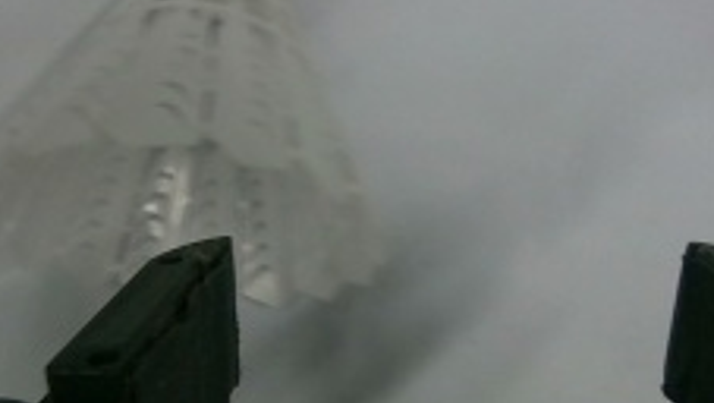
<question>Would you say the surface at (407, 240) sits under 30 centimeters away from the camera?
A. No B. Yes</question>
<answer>B. Yes</answer>
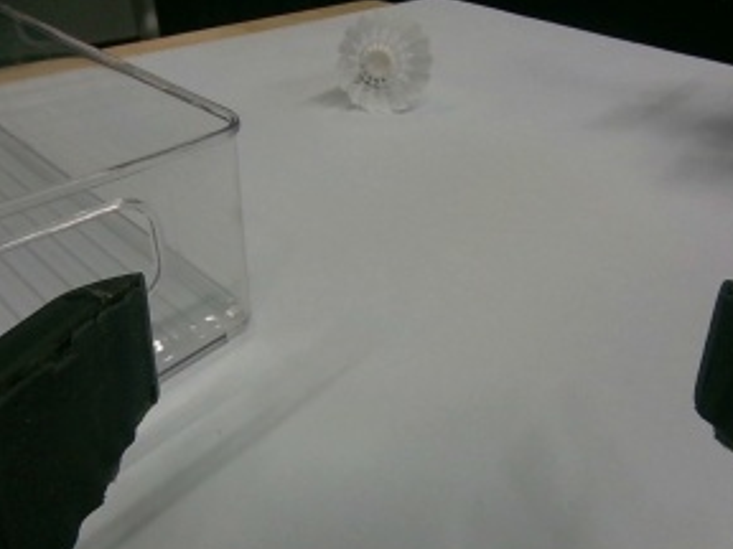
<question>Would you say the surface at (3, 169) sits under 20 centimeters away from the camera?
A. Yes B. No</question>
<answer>B. No</answer>
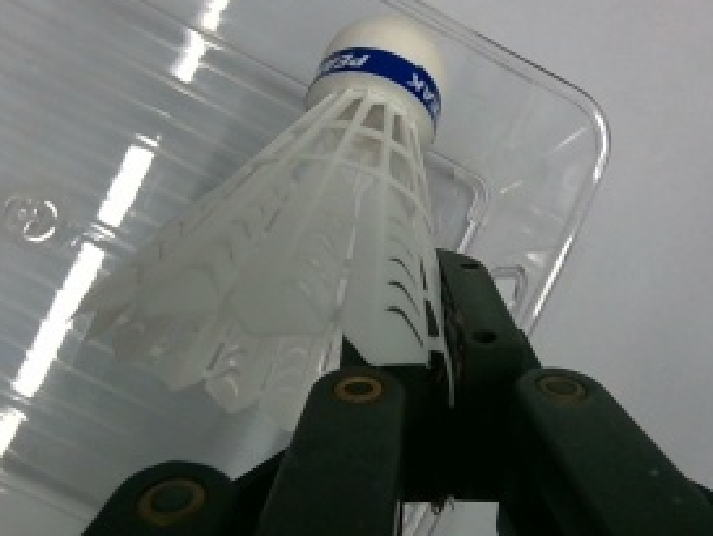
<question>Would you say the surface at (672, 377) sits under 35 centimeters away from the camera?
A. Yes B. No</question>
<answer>A. Yes</answer>
